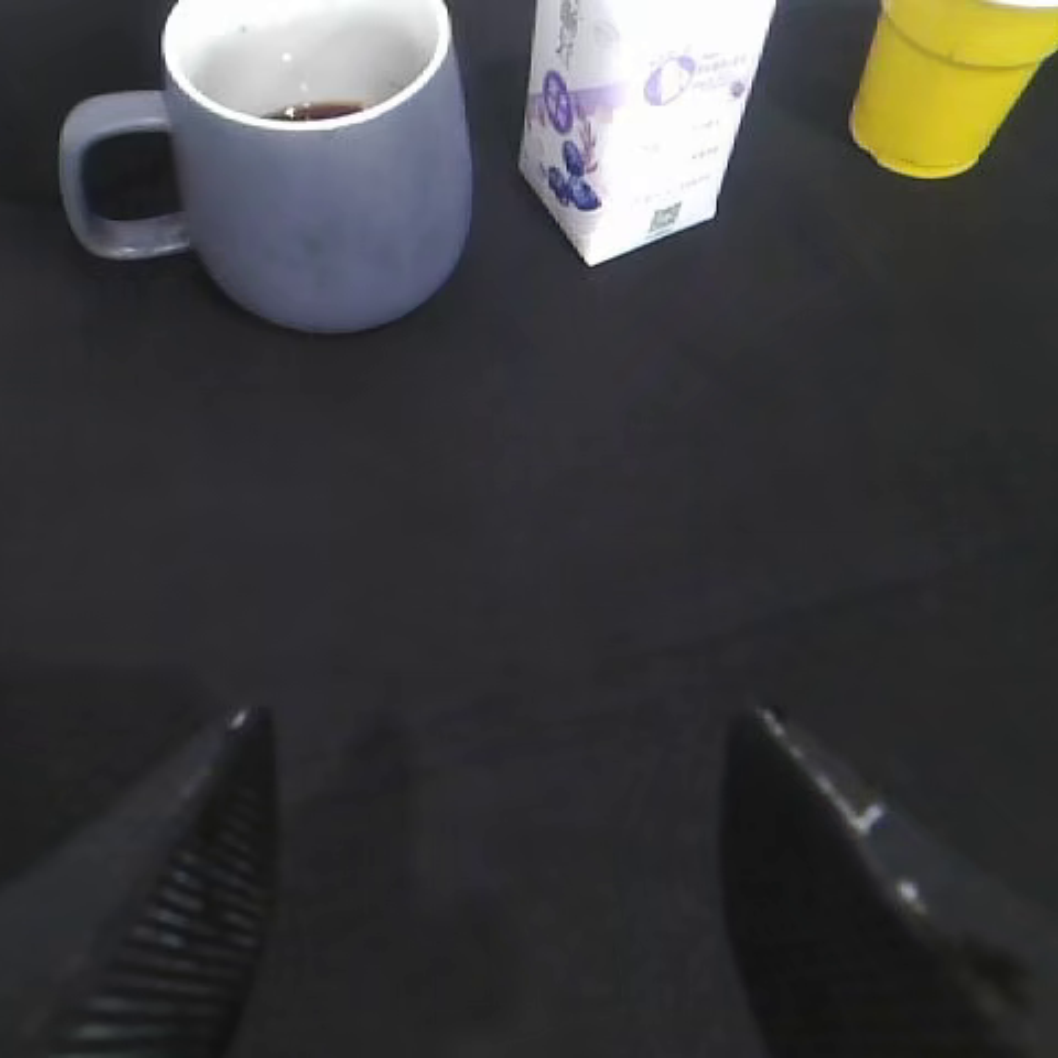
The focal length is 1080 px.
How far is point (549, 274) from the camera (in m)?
0.355
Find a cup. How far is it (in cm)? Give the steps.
Location: (318, 210)
Endpoints: (58, 167), (472, 167)
Span in the image = 472 - 58 = 414 px
Actual span: about 11.7 cm
Distance from the camera = focal length * actual span / span in the image = 1080 * 11.7 / 414 = 30.5 cm
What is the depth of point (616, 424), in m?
0.325
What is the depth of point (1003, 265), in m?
0.360
